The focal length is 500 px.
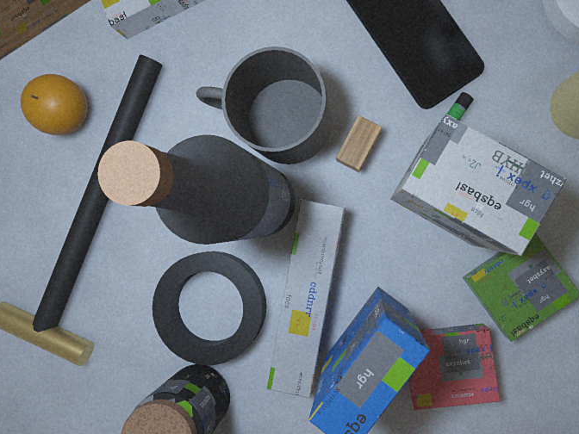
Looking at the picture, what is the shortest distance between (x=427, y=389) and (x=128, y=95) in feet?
1.386

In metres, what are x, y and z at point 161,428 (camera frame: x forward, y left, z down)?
(0.424, 0.106, 0.176)

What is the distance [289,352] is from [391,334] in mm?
166

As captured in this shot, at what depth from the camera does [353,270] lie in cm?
51.9

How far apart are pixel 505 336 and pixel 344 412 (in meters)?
0.226

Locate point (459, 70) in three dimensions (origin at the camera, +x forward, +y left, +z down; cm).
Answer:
(49.8, -17.1, -14.8)

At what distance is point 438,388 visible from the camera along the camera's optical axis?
0.479 m

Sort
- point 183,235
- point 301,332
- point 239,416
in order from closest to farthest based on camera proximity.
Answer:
point 183,235 → point 301,332 → point 239,416

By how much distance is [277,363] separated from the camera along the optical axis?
0.488 m

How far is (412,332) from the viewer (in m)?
0.362

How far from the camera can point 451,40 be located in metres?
0.500

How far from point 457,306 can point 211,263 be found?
0.254 metres

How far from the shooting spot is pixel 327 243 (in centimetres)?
48.2

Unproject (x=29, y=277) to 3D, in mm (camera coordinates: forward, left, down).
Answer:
(570, 287, 67)

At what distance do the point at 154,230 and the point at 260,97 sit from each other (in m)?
0.182

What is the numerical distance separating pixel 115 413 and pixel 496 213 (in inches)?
17.66

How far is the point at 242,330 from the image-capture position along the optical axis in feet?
1.676

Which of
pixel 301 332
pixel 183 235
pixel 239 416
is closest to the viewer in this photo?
pixel 183 235

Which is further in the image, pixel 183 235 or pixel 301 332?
pixel 301 332

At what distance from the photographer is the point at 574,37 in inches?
18.90

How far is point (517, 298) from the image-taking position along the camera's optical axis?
47.2 centimetres
